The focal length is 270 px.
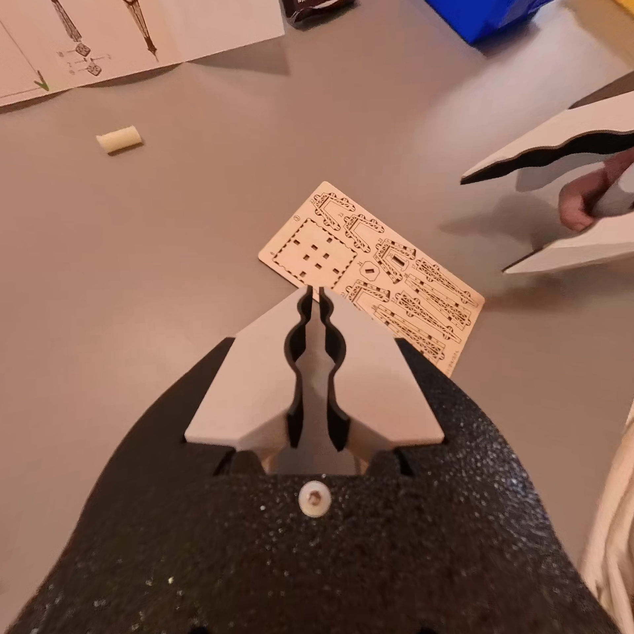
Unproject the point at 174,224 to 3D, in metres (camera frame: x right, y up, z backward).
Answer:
(-0.099, 0.065, -0.185)

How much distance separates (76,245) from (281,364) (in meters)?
0.174

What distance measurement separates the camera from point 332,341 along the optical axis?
0.354 feet

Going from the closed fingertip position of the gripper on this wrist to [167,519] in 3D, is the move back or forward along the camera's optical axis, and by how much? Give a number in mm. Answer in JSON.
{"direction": "back", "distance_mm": 105}

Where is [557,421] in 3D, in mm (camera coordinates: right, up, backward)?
(189, -82, -209)

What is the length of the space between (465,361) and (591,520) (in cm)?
14.2

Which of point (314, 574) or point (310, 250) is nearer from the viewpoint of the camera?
point (314, 574)

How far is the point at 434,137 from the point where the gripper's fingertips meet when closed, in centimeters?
22.7

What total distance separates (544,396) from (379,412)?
0.221 meters

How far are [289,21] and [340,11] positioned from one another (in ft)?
0.207

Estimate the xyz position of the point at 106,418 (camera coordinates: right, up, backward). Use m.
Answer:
(-0.118, -0.057, -0.149)

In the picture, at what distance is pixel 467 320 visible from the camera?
21.5cm

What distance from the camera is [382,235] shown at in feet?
0.719

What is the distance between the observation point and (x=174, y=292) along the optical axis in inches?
6.85

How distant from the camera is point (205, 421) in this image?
68 mm

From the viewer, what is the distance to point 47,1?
6.57 inches

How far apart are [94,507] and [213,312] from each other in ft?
0.435

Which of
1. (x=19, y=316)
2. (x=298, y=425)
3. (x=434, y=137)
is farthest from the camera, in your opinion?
(x=434, y=137)

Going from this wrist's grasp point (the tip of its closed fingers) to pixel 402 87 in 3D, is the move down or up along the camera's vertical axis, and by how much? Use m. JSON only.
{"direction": "up", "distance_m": 0.218}

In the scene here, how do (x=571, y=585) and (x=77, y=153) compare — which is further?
(x=77, y=153)

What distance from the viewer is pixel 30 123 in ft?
0.594

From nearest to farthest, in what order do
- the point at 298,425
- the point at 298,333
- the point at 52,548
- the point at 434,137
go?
the point at 298,425 < the point at 298,333 < the point at 52,548 < the point at 434,137

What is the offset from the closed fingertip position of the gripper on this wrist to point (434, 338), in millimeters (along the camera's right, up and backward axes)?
(90, -31, -52)

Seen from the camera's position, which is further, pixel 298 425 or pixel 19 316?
pixel 19 316

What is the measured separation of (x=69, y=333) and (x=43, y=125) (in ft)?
0.491

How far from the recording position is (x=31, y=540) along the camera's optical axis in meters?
0.130

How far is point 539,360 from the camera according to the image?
220mm
